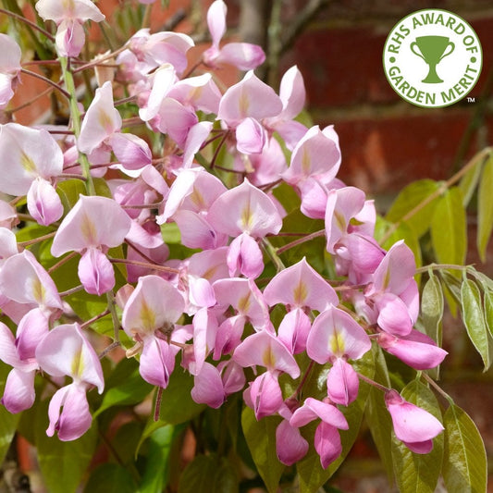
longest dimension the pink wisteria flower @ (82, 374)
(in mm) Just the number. 29
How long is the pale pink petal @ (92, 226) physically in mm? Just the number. 20
